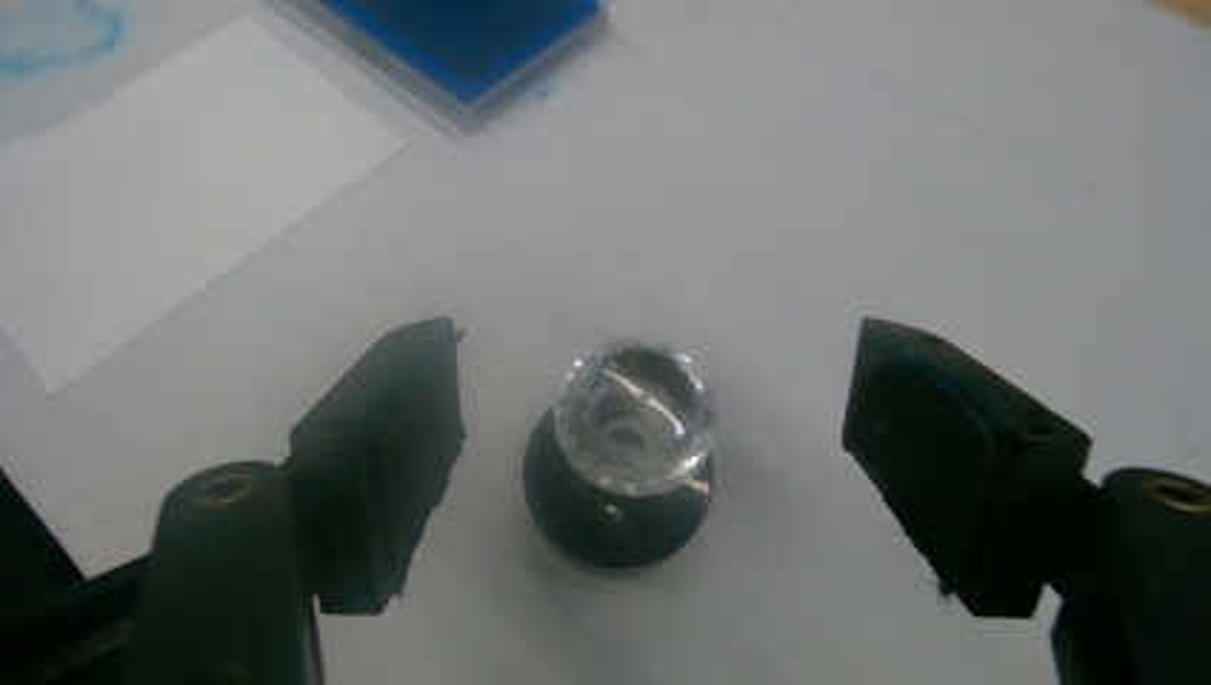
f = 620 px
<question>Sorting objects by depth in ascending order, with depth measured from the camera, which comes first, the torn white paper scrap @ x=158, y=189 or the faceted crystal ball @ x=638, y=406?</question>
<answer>the faceted crystal ball</answer>
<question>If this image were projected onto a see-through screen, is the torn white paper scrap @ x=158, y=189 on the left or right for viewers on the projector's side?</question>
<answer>left</answer>
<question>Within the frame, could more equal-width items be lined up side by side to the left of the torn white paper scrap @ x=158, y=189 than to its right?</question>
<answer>no</answer>
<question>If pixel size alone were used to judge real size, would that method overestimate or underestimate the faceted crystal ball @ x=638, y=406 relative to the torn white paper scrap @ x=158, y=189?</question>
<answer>overestimate</answer>
